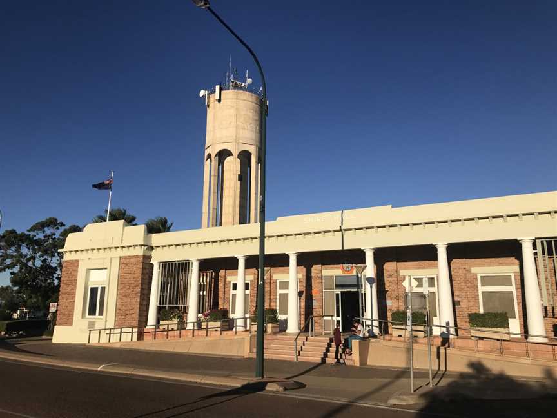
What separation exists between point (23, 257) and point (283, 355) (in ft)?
155

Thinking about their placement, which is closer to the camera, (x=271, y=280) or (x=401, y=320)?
(x=401, y=320)

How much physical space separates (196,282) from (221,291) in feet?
6.79

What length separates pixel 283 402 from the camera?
1027 centimetres

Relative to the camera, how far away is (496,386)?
12539mm

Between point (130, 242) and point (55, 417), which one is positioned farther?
point (130, 242)

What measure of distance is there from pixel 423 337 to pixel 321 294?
6.73 metres

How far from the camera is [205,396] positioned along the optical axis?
1089 cm

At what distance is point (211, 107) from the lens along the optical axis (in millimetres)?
39094

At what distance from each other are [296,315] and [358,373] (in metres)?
7.18

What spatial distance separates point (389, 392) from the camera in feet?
38.4

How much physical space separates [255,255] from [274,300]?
293 cm

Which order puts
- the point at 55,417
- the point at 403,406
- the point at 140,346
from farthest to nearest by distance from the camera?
the point at 140,346
the point at 403,406
the point at 55,417

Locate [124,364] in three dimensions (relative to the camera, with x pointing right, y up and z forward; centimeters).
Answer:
(-618, -623, 1786)

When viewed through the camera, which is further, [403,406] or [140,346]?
[140,346]

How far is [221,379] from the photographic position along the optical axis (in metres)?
13.1

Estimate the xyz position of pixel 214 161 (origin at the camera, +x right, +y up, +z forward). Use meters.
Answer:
(-5.32, 3.93, 36.88)

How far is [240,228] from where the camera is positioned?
2495 centimetres

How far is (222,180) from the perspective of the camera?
127 feet

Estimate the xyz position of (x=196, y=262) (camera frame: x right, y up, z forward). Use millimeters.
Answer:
(-4863, -3147, 26297)

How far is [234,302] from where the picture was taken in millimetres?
26781

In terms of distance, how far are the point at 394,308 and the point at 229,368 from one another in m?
9.15

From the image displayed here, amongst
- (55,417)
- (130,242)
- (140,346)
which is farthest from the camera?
(130,242)
